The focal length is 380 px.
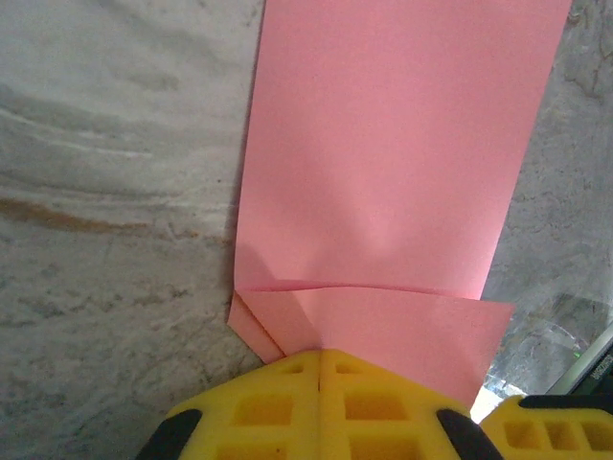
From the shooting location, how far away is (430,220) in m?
0.106

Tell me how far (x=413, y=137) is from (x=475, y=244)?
54 mm

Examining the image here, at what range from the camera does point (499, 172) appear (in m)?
0.123

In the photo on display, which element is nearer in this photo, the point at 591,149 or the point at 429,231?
the point at 429,231

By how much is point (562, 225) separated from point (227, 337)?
0.563 feet

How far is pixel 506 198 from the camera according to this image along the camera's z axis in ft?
0.430

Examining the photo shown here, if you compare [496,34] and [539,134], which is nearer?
[496,34]

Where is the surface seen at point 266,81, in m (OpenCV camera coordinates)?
(-0.008, -0.025, 0.064)

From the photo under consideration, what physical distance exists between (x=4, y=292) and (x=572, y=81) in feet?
0.577

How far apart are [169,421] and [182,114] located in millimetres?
49

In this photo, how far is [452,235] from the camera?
115 mm

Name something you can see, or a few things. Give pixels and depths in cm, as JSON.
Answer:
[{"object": "folded pink paper", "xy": [383, 144], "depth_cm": 8.6}]

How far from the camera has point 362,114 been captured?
0.261 ft

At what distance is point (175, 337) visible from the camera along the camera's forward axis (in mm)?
68

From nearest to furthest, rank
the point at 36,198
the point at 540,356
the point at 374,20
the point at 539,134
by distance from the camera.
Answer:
the point at 36,198 → the point at 374,20 → the point at 539,134 → the point at 540,356

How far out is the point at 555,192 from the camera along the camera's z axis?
15.9 centimetres

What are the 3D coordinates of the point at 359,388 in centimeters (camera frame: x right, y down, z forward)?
(0.9, 3.0, 7.1)

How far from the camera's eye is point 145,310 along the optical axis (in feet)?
0.206
